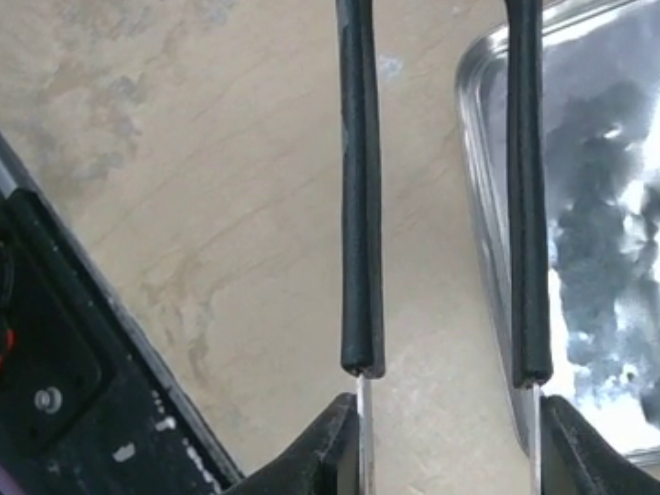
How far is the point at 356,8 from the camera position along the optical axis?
0.438 ft

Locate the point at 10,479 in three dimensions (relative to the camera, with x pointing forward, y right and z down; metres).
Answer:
(0.396, -0.150, 0.111)

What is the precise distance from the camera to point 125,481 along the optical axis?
405 millimetres

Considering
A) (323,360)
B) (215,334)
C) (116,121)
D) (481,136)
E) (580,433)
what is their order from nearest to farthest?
1. (580,433)
2. (481,136)
3. (323,360)
4. (215,334)
5. (116,121)

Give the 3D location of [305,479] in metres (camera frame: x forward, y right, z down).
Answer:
(0.098, -0.003, 0.029)

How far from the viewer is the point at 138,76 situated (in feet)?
1.482

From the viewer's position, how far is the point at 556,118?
0.321 meters

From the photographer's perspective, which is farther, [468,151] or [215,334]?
[215,334]

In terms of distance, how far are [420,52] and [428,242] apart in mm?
87

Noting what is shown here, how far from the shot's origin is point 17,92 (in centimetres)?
49.9

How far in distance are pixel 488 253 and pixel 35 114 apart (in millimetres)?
288

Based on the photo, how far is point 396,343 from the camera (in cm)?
34.8

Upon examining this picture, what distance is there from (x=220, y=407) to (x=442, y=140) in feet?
0.540

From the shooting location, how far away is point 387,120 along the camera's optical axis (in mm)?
368

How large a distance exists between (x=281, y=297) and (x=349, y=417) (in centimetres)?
25.6

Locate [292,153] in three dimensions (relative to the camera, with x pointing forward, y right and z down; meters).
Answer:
(0.392, -0.016, -0.044)

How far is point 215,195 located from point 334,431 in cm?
30.3

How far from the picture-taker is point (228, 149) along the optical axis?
1.354 ft

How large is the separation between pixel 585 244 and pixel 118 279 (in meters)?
0.248

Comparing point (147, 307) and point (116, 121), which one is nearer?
point (147, 307)

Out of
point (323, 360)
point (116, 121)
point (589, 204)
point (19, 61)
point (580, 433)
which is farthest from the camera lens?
point (19, 61)

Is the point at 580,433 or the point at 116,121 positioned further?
the point at 116,121

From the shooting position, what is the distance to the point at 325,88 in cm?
38.9
